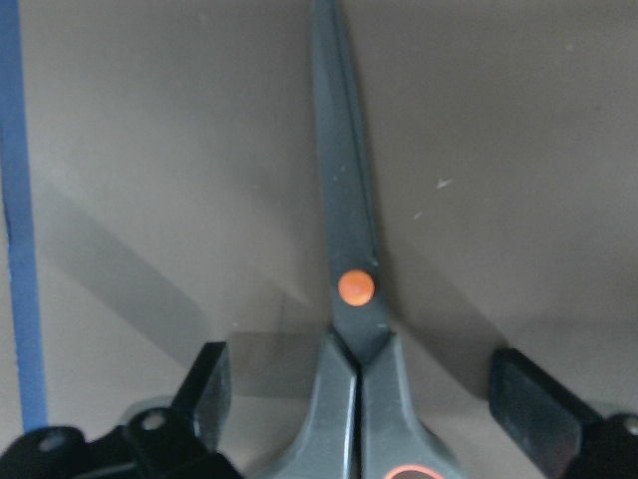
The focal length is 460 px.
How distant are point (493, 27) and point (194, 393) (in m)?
0.12

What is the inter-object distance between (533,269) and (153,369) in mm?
113

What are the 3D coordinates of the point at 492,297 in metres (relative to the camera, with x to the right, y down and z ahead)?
(0.045, 0.016, 0.124)

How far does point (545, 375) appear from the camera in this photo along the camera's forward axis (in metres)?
0.11

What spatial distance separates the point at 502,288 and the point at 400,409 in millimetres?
42

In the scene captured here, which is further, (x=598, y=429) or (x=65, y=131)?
(x=65, y=131)

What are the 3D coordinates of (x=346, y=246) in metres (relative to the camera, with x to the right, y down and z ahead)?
(0.006, 0.002, 0.124)

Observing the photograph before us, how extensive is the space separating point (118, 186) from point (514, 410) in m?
0.12

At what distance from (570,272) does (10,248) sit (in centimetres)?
16.2

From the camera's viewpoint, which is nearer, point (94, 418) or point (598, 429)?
point (598, 429)

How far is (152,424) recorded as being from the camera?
0.10 meters

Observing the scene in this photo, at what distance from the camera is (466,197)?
12.1 centimetres

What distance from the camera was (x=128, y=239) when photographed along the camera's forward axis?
13.5 cm

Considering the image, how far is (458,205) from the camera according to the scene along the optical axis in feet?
0.40

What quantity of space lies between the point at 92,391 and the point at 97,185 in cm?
6.4

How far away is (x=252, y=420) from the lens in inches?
5.39

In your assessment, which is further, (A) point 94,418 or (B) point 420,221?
(A) point 94,418

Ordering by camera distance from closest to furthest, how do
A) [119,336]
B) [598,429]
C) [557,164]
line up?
[598,429] → [557,164] → [119,336]

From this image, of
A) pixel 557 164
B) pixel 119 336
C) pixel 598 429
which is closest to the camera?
pixel 598 429

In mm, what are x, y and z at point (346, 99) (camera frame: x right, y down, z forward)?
(6, -36, 119)

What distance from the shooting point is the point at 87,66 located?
0.13 metres

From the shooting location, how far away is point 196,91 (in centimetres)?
12.7

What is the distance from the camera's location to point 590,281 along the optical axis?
0.12m
